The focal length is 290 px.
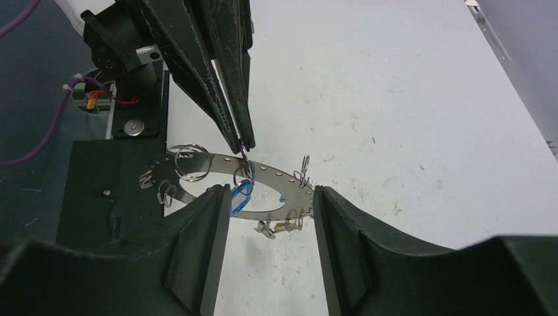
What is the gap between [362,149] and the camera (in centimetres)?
48.7

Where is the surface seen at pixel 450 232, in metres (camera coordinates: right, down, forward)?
(0.271, 0.116, 0.442)

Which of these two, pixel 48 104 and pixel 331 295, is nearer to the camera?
pixel 331 295

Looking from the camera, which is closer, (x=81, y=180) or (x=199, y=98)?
(x=199, y=98)

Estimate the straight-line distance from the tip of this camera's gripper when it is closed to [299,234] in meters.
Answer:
0.28

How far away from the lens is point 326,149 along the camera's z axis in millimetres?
478

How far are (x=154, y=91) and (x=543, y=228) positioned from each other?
682 millimetres

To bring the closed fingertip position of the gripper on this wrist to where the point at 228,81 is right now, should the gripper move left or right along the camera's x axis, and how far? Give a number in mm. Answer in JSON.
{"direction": "left", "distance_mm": 22}

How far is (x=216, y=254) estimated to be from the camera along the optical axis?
114mm

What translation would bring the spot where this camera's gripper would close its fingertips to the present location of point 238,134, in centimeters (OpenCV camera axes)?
(-1.9, -3.2, 1.8)

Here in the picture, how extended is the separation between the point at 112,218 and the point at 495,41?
882mm

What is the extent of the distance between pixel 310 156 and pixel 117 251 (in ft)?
1.36

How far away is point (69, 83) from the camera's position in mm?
468

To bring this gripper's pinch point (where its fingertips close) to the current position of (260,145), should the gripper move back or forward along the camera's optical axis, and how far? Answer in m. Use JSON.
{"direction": "forward", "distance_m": 0.317}

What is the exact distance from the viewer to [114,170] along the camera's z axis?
41.2 cm

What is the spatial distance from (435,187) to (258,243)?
0.31m

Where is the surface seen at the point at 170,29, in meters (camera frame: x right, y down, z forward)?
(-0.050, -0.061, 0.135)

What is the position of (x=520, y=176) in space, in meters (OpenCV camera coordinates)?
(0.437, 0.035, 0.505)

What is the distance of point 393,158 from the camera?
48.6cm

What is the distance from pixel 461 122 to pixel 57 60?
739 mm

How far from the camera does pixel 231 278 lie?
37.5cm

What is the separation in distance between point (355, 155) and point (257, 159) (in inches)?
6.45

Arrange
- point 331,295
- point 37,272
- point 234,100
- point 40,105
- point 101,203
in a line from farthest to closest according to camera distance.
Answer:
1. point 40,105
2. point 101,203
3. point 234,100
4. point 331,295
5. point 37,272

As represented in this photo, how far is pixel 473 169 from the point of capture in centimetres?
49.8

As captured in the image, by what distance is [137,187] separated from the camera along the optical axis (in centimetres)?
40.6

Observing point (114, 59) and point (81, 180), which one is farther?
point (81, 180)

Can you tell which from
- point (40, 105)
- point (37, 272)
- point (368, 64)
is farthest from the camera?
point (368, 64)
